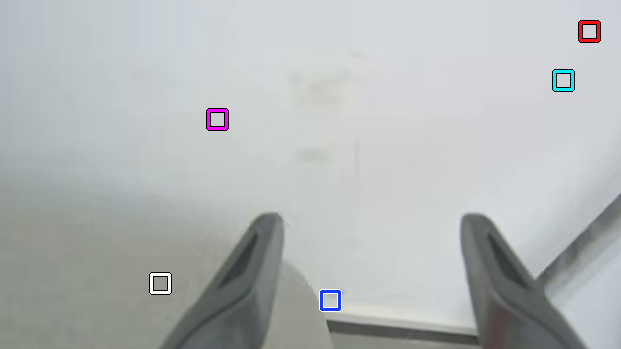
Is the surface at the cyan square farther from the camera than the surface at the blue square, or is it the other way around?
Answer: the surface at the blue square
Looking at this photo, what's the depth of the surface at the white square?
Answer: 0.392 metres
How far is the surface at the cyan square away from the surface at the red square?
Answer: 0.062 metres
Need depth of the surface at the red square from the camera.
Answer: 0.495 metres
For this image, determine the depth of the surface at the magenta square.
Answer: 0.533 metres
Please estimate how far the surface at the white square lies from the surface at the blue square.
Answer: 0.381 metres
